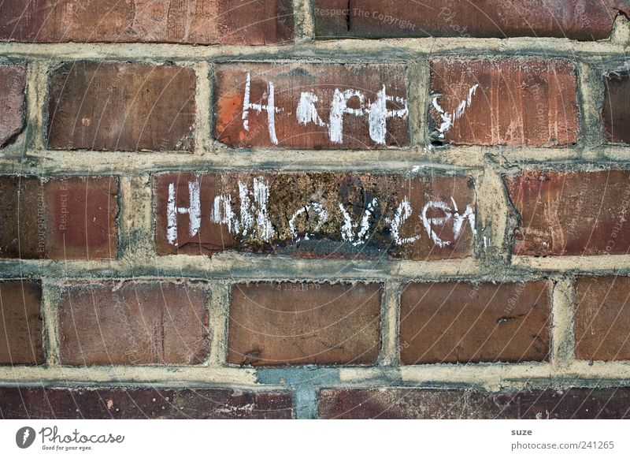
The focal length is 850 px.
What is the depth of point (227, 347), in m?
0.655
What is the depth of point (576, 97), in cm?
64.1
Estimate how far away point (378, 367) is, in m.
0.659
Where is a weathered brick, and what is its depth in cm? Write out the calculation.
Position in the image: (314, 214)
Edge pixels: (156, 212), (472, 217)
Size in the image = sqrt((472 - 156)^2 + (217 - 212)^2) = 316 px
Real size: about 24.0 cm
Distance from the camera = focal length * real size / size in the image = 850 * 24.0 / 316 = 64.6 cm
